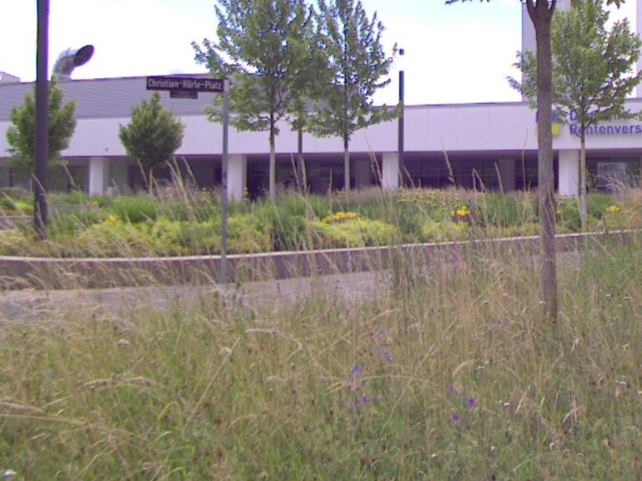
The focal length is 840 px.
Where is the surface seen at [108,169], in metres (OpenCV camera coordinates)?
(-14.27, -4.72, 58.28)

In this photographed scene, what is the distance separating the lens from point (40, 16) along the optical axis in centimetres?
1377

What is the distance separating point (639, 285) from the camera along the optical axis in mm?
6729

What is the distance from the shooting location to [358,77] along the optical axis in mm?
22681

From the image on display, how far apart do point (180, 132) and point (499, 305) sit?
37439 mm

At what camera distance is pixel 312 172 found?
208 feet

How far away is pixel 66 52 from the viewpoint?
66.8 meters

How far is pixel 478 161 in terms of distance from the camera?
185 ft

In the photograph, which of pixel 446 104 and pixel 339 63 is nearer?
pixel 339 63

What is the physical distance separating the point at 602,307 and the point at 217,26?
15361mm

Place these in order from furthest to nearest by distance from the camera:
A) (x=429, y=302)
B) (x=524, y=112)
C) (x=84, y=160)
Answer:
1. (x=84, y=160)
2. (x=524, y=112)
3. (x=429, y=302)

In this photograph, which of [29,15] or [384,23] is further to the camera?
[384,23]

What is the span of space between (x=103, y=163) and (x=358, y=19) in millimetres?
34475

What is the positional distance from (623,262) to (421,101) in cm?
3657

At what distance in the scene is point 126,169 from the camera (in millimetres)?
57309

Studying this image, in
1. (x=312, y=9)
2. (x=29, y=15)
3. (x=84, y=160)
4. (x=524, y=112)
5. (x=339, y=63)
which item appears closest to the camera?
(x=29, y=15)

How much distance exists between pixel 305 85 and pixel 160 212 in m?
7.05

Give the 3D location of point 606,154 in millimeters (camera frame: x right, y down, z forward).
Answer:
(16719, -4869, 47655)

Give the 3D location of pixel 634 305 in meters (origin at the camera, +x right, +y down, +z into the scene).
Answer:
(2.55, 0.51, 6.65)

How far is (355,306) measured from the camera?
340 inches

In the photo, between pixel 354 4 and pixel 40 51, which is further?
pixel 354 4

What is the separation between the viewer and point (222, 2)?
20564 mm

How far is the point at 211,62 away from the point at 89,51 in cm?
5100
